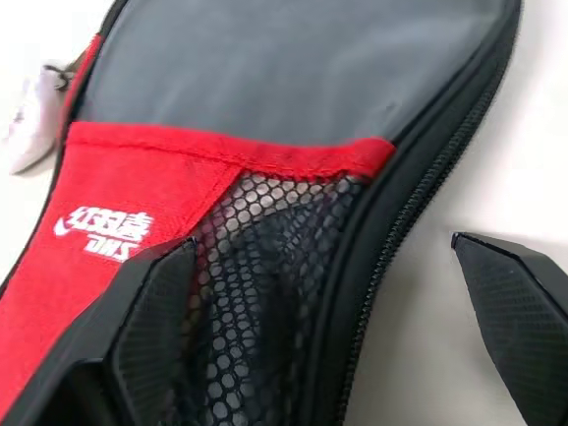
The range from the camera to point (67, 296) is 11.2 centimeters.
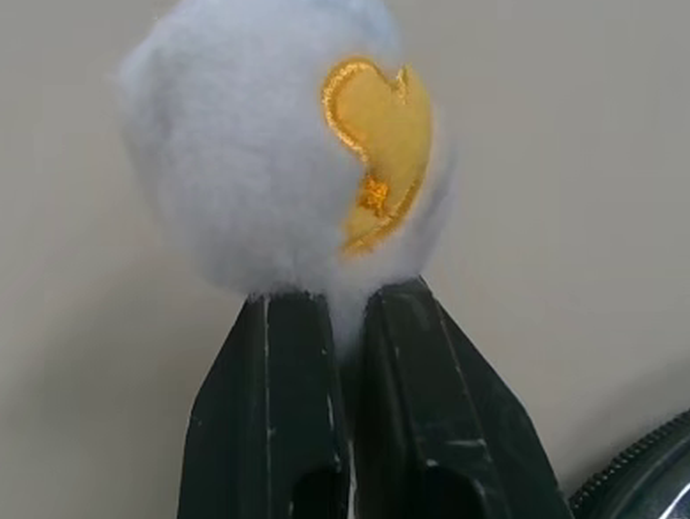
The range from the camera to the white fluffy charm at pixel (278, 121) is 7.8 centimeters.
